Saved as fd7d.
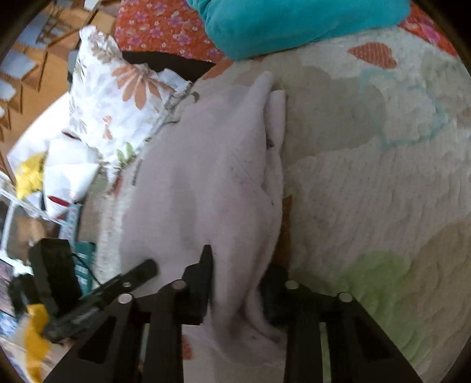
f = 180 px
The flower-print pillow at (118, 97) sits 32.4 cm from the camera.
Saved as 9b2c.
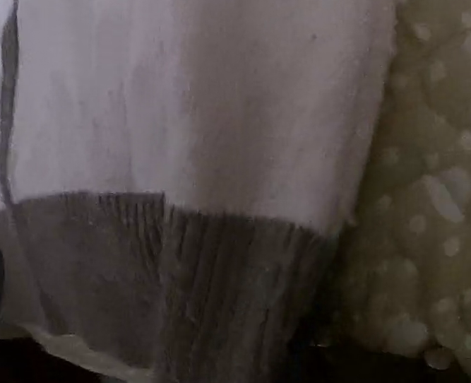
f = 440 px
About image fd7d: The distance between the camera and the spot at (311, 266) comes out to 10.2 cm.
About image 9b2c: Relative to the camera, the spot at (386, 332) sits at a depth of 8.6 cm.
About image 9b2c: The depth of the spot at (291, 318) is 8.4 cm.
